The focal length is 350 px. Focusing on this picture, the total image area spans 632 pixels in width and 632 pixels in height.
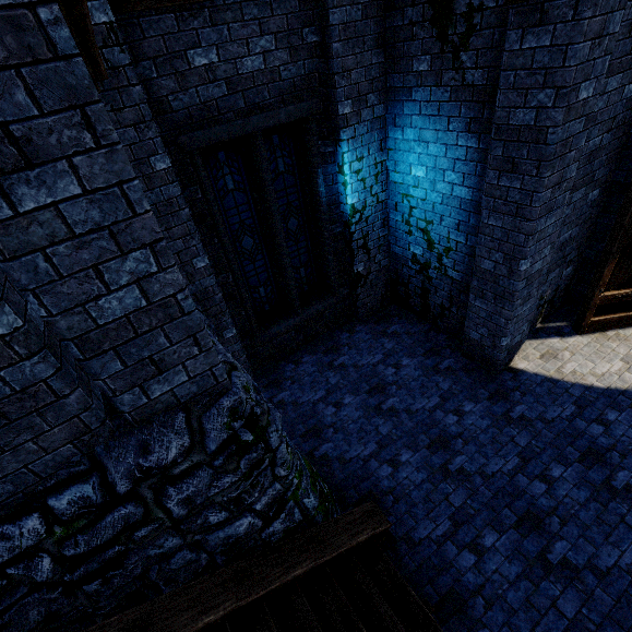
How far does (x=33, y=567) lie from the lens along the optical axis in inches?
96.4

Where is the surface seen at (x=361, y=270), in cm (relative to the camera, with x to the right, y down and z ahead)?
(99, -98, 764)

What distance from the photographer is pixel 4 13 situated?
148 centimetres

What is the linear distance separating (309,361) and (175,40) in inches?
222

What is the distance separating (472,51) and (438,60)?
1.83 feet

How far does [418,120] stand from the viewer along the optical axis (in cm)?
590

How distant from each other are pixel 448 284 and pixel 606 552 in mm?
4551

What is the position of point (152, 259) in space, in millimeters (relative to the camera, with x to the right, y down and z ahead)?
(-1043, -358, 2227)

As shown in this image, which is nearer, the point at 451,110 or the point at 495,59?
the point at 495,59

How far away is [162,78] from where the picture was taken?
451 centimetres

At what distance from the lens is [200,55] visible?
15.2ft

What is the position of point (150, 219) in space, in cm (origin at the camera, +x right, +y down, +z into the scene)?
(-100, -58, 212)

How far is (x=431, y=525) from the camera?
15.4ft

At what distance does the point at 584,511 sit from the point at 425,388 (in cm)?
277

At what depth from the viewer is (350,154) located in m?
6.22

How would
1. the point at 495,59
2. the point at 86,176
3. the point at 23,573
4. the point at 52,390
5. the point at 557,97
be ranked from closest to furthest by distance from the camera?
the point at 86,176 → the point at 52,390 → the point at 23,573 → the point at 557,97 → the point at 495,59

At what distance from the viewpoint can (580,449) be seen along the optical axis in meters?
5.23

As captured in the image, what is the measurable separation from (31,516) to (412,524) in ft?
14.2

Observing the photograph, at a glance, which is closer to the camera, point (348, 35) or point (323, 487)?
point (323, 487)

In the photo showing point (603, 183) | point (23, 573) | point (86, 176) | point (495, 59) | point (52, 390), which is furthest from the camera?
point (603, 183)

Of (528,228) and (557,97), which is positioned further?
(528,228)

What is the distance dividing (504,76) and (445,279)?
343 cm

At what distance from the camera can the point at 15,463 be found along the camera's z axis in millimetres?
2298
